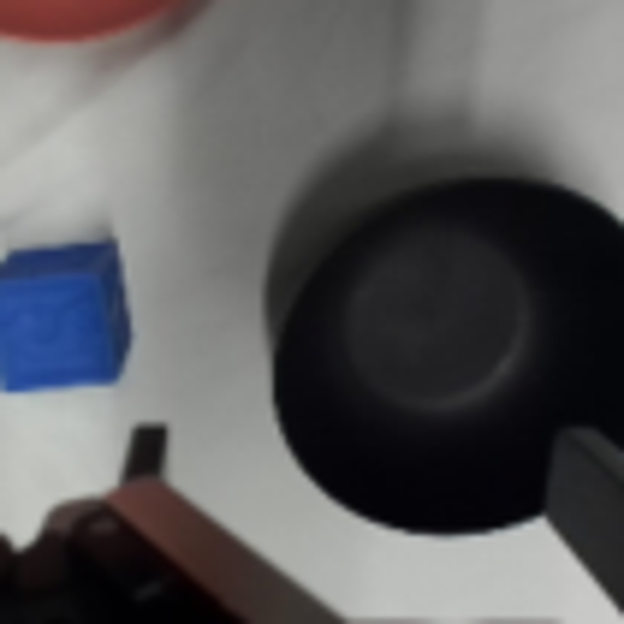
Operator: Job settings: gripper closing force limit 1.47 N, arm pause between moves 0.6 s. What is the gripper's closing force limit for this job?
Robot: The closing force limit is 1.47 N.
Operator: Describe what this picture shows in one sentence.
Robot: A close view of a pale surface holding a round black bowl and a blue cube, with part of a red object at the top left and dark gripper parts at the bottom.
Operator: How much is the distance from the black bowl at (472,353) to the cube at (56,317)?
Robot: 218 mm
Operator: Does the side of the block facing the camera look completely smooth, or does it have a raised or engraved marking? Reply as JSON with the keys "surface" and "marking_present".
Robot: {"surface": "raised or engraved", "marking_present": true}
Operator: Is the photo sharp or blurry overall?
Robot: The photo is rather blurry, with soft edges and little fine detail.
